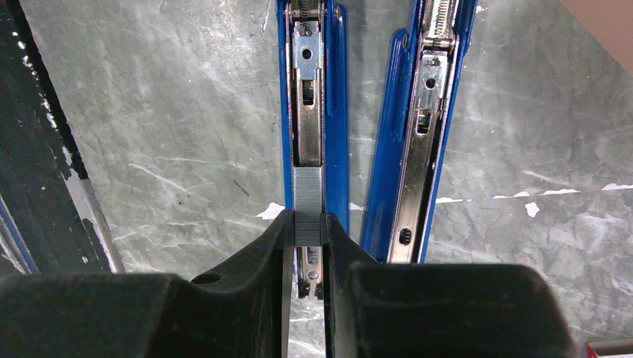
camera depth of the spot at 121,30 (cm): 16
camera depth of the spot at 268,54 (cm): 16
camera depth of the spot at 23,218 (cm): 21
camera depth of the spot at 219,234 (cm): 20
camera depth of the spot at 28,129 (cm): 19
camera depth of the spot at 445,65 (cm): 13
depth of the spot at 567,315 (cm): 19
